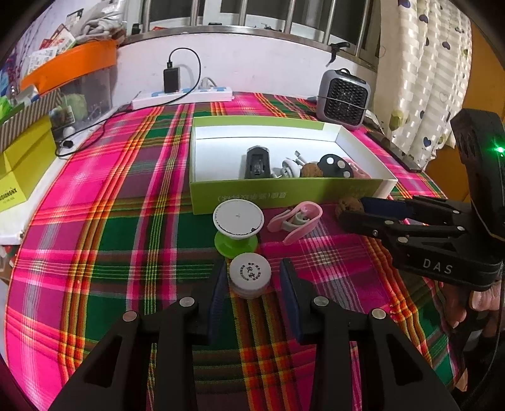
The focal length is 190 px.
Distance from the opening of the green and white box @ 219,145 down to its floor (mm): 34
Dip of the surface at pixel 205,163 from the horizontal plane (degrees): 2
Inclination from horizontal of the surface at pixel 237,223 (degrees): 1
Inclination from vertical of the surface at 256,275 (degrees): 85
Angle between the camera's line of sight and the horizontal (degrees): 45
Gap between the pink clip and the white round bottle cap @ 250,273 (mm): 30
